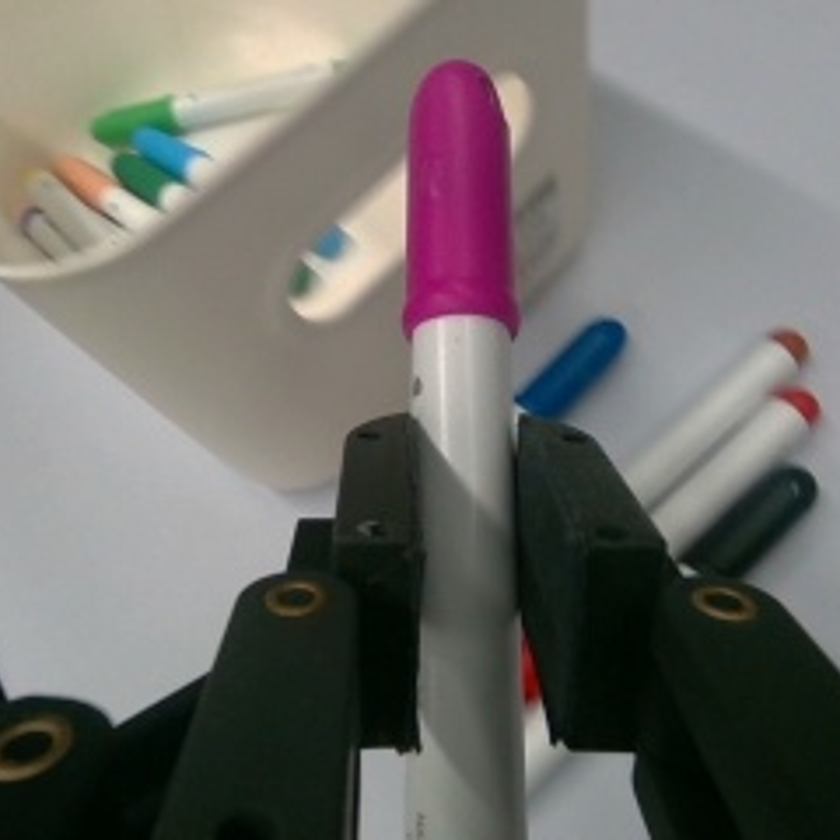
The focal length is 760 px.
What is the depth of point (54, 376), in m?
0.334
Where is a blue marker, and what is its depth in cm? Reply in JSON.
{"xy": [554, 390], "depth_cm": 25.7}
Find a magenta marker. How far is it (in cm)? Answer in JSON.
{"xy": [463, 785], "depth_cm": 8.1}
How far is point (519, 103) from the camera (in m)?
0.200
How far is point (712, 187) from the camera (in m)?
0.291
